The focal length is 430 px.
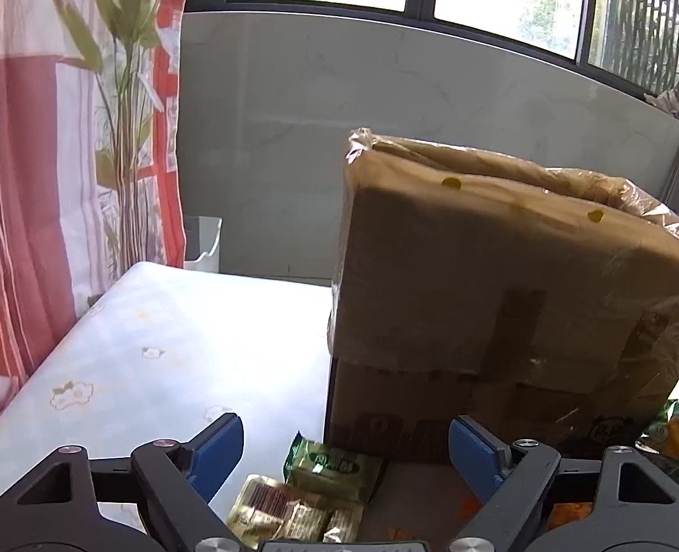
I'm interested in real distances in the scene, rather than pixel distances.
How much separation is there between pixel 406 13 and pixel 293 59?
0.476 meters

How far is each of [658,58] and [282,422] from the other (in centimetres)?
236.8

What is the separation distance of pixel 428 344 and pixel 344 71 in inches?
51.18

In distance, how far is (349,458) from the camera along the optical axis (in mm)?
297

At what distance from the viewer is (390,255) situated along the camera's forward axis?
0.240 metres

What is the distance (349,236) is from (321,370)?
0.208m

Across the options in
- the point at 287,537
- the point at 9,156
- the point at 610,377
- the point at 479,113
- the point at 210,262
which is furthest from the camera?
the point at 479,113

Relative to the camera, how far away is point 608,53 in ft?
4.900

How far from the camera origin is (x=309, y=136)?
143.1 centimetres

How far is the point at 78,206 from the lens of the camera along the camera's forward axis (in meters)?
0.469

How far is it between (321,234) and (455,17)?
1007 mm

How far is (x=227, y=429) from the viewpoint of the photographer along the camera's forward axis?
12.0 centimetres

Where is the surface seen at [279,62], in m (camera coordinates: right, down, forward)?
(-0.199, -0.713, 1.303)

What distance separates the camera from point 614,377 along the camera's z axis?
263 mm

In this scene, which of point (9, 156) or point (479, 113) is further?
point (479, 113)

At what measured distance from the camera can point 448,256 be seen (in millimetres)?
236

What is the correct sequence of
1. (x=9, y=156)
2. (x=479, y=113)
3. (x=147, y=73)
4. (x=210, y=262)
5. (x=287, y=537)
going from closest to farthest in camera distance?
(x=287, y=537) < (x=9, y=156) < (x=147, y=73) < (x=210, y=262) < (x=479, y=113)

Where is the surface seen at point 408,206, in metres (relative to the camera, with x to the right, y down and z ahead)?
(0.036, -0.037, 0.225)

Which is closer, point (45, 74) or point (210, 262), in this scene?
point (45, 74)

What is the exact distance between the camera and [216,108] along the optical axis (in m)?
1.353

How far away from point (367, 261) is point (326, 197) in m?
1.329

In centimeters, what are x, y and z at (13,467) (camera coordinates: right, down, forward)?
(-26.3, 14.4, 24.5)
